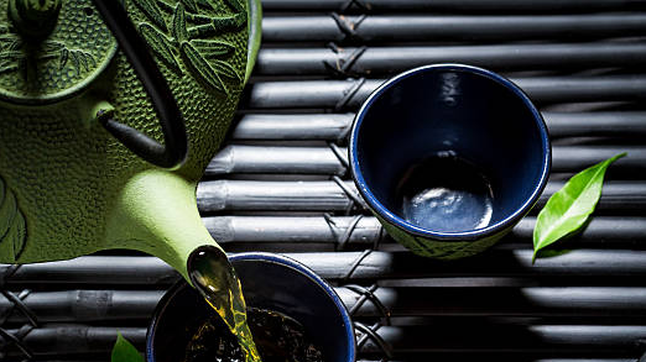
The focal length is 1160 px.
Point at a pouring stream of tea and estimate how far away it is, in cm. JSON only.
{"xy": [227, 303], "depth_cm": 40.2}
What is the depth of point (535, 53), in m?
0.491
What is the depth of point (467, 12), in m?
0.499
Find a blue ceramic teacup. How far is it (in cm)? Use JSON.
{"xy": [258, 293], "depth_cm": 44.5}
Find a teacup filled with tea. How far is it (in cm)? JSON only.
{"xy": [250, 350], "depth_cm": 42.0}
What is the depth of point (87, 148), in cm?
37.8
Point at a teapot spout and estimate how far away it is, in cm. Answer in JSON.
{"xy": [159, 218], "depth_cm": 38.4}
